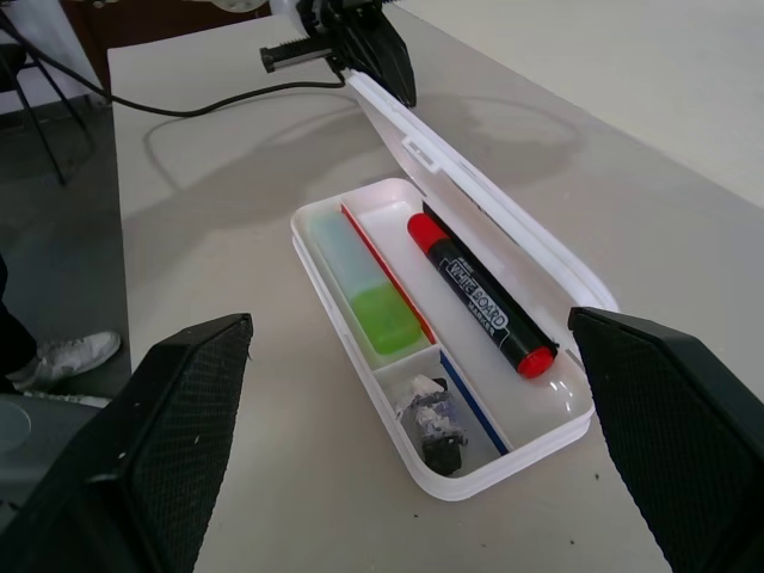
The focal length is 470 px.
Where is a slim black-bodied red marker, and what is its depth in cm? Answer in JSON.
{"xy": [518, 343], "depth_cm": 22.2}
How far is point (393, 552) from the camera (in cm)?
17.9
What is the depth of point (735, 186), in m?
0.32
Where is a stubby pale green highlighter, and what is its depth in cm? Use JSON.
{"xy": [390, 327], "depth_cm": 23.5}
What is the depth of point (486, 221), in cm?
21.6
